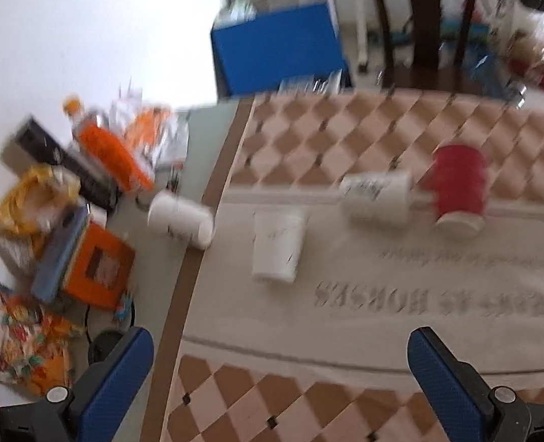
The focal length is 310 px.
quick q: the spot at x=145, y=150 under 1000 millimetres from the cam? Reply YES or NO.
YES
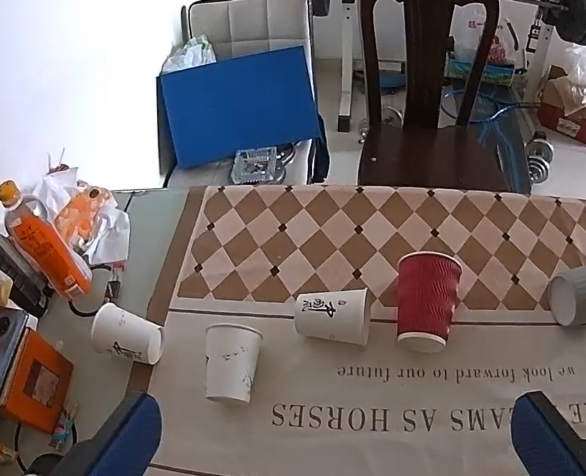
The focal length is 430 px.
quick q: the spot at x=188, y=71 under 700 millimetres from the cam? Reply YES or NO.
NO
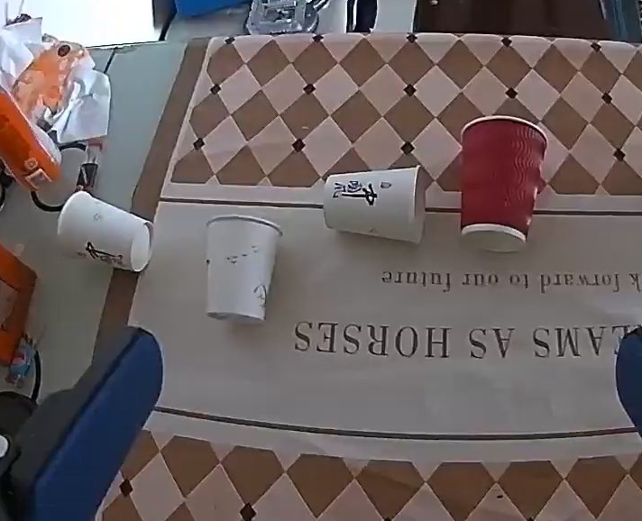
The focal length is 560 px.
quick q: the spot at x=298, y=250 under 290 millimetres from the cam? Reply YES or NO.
NO
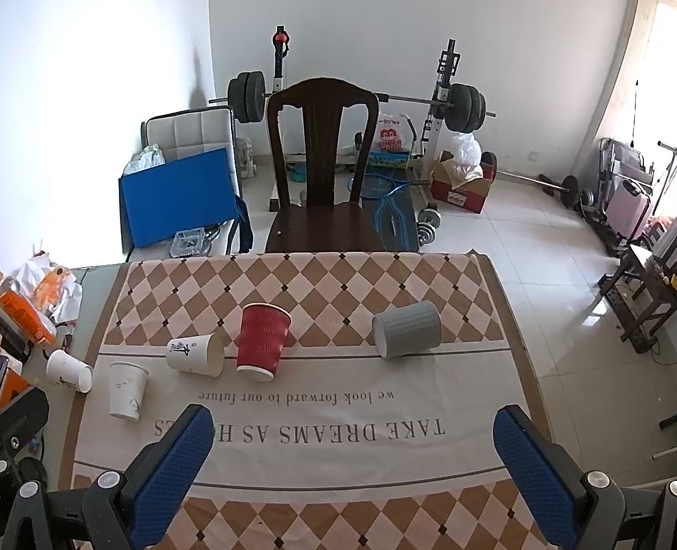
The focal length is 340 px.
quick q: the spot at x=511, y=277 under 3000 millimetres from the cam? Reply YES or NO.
YES
